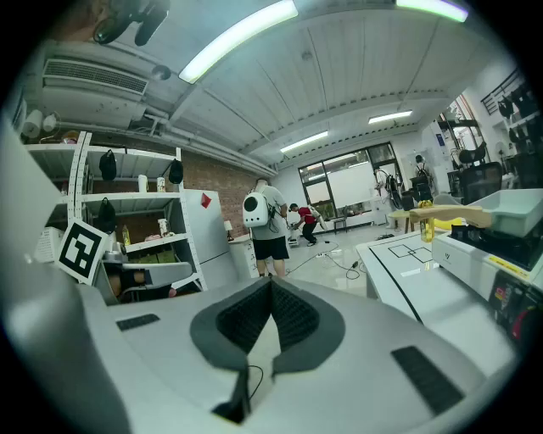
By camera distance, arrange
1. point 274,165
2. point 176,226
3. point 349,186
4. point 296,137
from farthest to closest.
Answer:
point 274,165, point 349,186, point 296,137, point 176,226

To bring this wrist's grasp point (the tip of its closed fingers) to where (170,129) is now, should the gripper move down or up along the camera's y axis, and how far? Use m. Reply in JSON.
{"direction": "up", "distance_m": 1.253}

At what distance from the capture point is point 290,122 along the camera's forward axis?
2341mm

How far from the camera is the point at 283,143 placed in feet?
10.340

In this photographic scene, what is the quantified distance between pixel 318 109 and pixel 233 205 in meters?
2.659

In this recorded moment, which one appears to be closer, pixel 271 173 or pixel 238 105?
pixel 238 105

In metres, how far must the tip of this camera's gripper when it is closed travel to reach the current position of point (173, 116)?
2.255

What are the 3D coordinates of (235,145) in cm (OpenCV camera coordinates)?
(-83.7, -165.1, 273.1)

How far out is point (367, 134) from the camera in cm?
301.1

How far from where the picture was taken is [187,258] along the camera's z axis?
1.223 m

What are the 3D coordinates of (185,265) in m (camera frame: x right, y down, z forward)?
(-0.126, 0.074, 0.160)

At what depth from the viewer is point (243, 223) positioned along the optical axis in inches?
112.89

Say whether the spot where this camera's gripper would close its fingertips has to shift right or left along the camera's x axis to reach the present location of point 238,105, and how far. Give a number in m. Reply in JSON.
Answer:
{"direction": "left", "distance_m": 0.504}

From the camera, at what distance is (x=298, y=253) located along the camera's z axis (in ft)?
8.909

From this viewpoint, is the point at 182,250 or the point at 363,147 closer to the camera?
the point at 182,250

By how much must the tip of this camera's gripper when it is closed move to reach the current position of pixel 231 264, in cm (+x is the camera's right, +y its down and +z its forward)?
(-51.5, 58.1, 147.2)

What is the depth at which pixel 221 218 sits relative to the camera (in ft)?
5.267

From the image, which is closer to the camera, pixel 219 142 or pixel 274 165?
pixel 219 142

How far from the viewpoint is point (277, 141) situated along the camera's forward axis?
299.1 cm

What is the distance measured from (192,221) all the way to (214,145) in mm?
1514

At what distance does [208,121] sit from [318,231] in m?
3.864

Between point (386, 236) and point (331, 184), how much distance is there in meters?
2.992

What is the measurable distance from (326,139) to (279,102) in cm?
210.4

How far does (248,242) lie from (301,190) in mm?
2920

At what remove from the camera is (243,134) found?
7.920 ft

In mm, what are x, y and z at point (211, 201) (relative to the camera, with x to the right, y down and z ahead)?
(-742, -179, 1511)

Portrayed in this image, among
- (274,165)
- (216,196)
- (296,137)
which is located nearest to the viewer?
(216,196)
